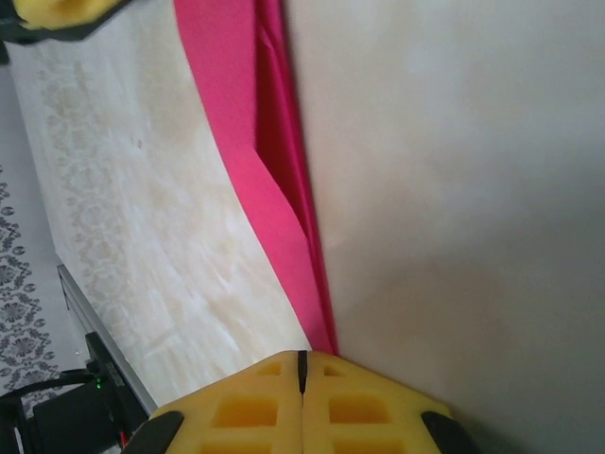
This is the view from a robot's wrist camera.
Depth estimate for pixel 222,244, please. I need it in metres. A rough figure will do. 0.12 m
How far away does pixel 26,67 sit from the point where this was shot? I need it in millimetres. 355 mm
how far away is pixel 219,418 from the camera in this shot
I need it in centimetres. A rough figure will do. 7 cm
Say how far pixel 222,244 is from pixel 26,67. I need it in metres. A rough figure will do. 0.37 m
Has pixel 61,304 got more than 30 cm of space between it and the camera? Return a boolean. true
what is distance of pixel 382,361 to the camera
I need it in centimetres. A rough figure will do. 8 cm
